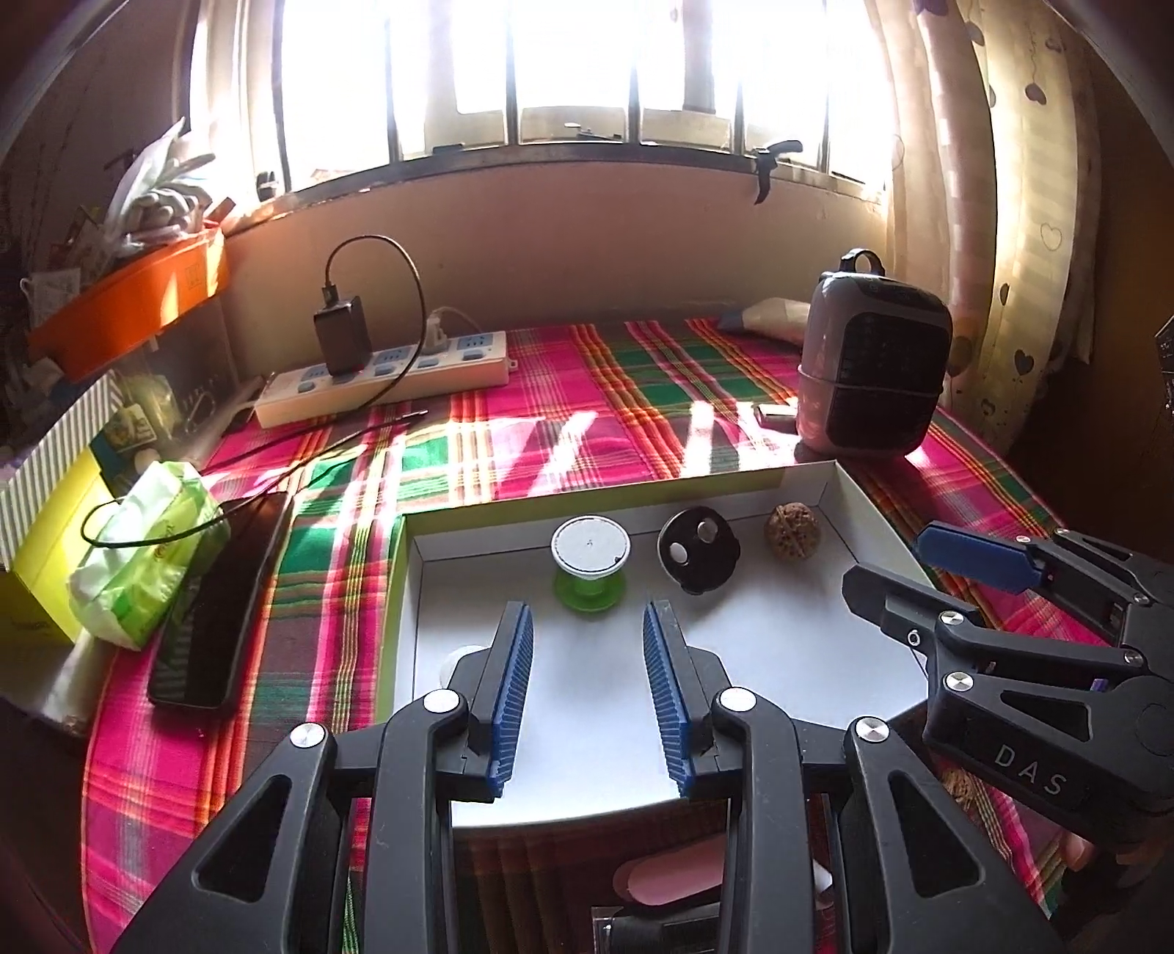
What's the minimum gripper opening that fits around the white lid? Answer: Just about 3.4cm.
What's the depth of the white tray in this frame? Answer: That's 19.1cm.
